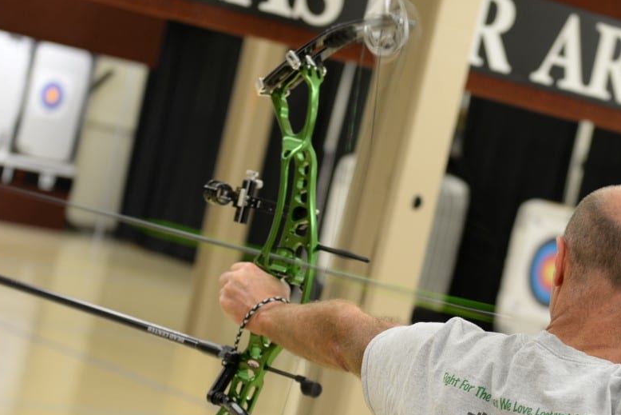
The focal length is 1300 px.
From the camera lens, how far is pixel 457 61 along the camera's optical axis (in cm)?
291

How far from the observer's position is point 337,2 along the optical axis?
277 centimetres

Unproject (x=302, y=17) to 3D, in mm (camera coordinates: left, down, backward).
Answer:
(15, -390, -2736)

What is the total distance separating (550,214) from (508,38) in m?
5.22

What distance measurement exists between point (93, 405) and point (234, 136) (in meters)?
2.09

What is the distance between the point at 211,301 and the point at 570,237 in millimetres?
5791

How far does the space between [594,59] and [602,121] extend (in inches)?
6.4

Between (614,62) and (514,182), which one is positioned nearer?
(614,62)

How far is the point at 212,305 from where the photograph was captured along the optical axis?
7034mm

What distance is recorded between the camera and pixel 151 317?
777cm

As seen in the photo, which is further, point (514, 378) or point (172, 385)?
point (172, 385)

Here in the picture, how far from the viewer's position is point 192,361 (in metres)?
7.00

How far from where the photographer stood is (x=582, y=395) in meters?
1.24

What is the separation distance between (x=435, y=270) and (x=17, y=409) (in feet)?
14.4

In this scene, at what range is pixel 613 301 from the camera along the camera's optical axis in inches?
50.8

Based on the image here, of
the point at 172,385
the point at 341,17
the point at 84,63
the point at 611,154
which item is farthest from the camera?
the point at 84,63

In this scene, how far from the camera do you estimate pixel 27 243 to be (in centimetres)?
962

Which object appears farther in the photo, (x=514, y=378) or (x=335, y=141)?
(x=335, y=141)

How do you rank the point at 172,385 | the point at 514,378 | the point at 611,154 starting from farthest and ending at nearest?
1. the point at 611,154
2. the point at 172,385
3. the point at 514,378

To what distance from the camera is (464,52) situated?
9.55 feet

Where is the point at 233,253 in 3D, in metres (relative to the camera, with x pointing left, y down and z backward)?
(0.39, 0.23, -6.71)

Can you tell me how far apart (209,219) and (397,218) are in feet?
15.8

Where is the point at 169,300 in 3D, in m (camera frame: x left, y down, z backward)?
(0.93, 0.62, -8.73)
